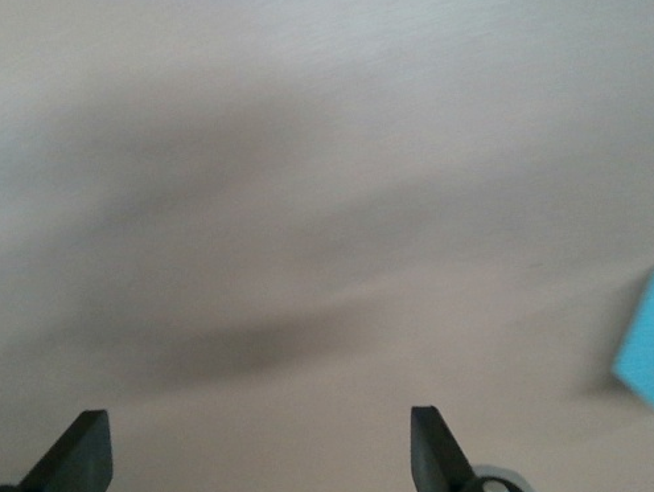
How far into the scene is pixel (308, 230), counting from the camera?

Estimated at 8.9 in.

Pixel (17, 230) is it farther from camera than pixel (270, 437)?

No

What depth does the camera see pixel (319, 56) at?

8.0 in, roughly.

Guess how far pixel (338, 410) is from the lens.

10.2 in, roughly.

What depth would a depth sensor at the camera report for pixel (617, 269)?

The depth is 9.7 in.

